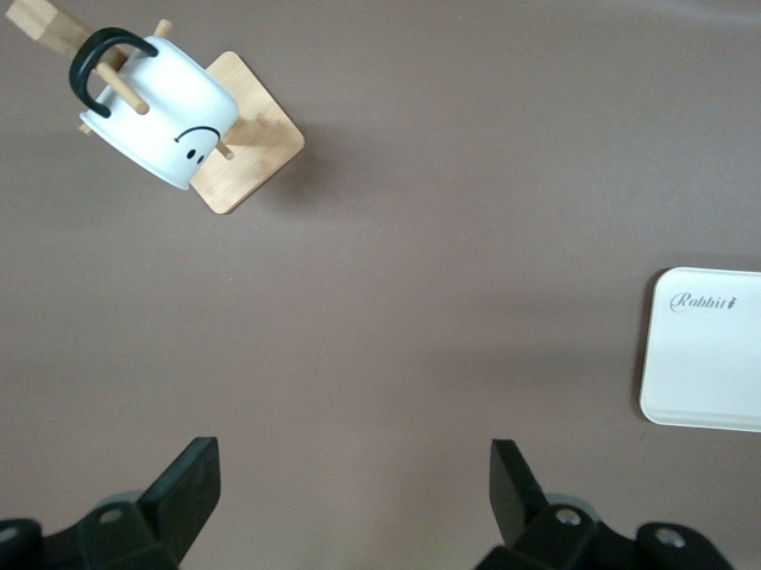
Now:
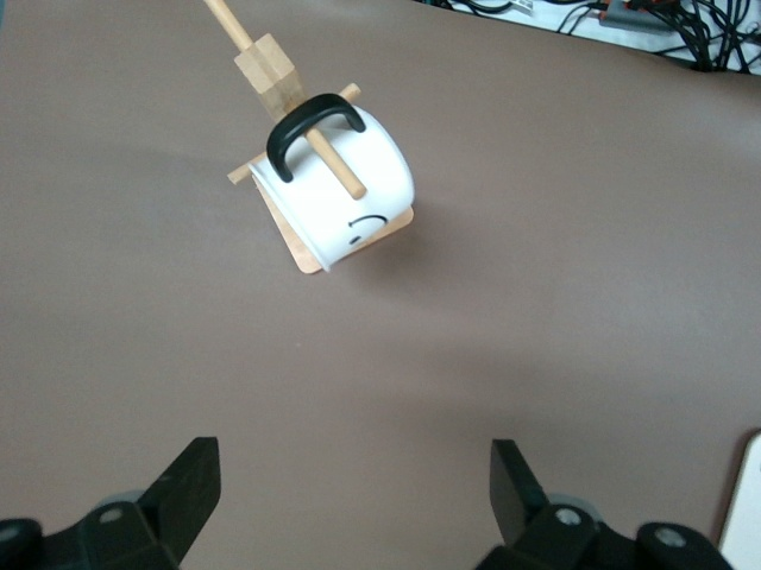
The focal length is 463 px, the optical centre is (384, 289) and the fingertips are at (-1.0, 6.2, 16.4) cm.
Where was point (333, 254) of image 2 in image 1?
[176, 172]
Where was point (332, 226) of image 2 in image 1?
[158, 147]
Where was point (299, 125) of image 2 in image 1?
[85, 61]
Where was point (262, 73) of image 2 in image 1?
[32, 21]
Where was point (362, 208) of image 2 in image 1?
[176, 123]
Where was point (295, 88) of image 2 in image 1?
[75, 30]
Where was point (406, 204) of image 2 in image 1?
[228, 116]
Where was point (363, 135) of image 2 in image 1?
[159, 59]
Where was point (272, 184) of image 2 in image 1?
[96, 122]
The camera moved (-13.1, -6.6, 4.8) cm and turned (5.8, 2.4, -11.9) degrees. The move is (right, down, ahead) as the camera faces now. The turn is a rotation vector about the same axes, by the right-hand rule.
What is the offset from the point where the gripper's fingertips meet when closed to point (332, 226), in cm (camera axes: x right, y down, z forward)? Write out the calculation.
Same point in image 1: (158, 147)
Lens distortion: small
With the camera's turn undone = (158, 147) rotated by (-5.8, -2.4, 11.9) degrees = (170, 150)
Shift in x = 170 − 332 = -162 px
Pixels from centre = 170 − 384 = -214 px
Depth = (focal length × move right − pixels from centre × move ahead) ÷ shift = (463 × (-13.1) − (-214) × 4.8) ÷ (-162) = (-6065.3 − (-1027.2)) ÷ (-162) = -5038.1 ÷ (-162) = 31.1 cm
Right of the camera = (x − centre x) × depth ÷ focal length = (332 − 384) × 31.1 ÷ 463 = -3.5 cm
Down from the camera = (y − centre y) × depth ÷ focal length = (226 − 289) × 31.1 ÷ 463 = -4.2 cm
From the fingertips = (right, down, depth) − fingertips = (-3.5, -4.2, 31.1) − (-1.0, 6.2, 16.4) = (-2.5, -10.4, 14.7) cm
If I closed now, would that point be between the fingertips? no
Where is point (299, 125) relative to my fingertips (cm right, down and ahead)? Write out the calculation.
Same point in image 1: (85, 61)
Lens distortion: small
With the camera's turn undone = (85, 61) rotated by (-5.8, -2.4, 11.9) degrees = (121, 55)
Shift in x = 121 − 299 = -178 px
Pixels from centre = 121 − 384 = -263 px
Depth = (focal length × move right − pixels from centre × move ahead) ÷ shift = (463 × (-13.1) − (-263) × 4.8) ÷ (-178) = (-6065.3 − (-1262.4)) ÷ (-178) = -4802.9 ÷ (-178) = 27.0 cm
Right of the camera = (x − centre x) × depth ÷ focal length = (299 − 384) × 27.0 ÷ 463 = -5.0 cm
Down from the camera = (y − centre y) × depth ÷ focal length = (125 − 289) × 27.0 ÷ 463 = -9.6 cm
From the fingertips = (right, down, depth) − fingertips = (-5.0, -9.6, 27.0) − (-1.0, 6.2, 16.4) = (-4.0, -15.8, 10.6) cm
If I closed now, would that point be between the fingertips? no
